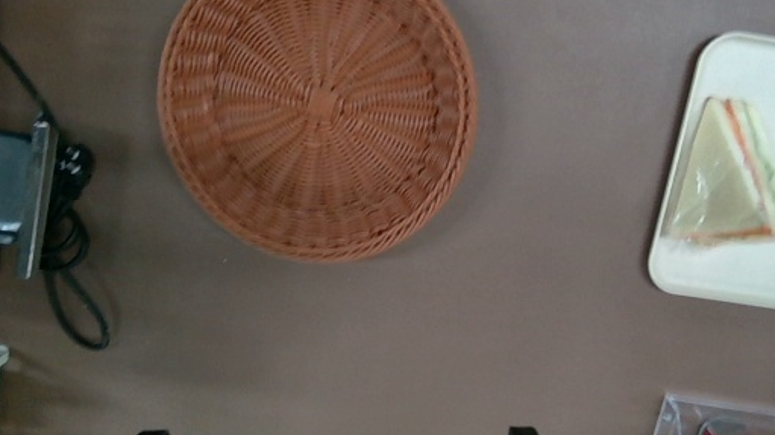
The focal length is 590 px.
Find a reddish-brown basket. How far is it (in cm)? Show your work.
Pixel: (319, 85)
Opposite edges: (158, 98), (475, 98)
Size in pixels = 475 - 158 = 317 px
Physical size ≈ 29.0 cm
Distance = focal length · physical size / size in pixels = 590 · 29.0 / 317 = 54.0 cm
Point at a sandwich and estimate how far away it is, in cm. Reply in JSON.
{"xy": [727, 199], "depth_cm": 53.9}
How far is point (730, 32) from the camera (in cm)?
56.4
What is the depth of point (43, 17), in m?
0.579
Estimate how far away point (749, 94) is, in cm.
57.6
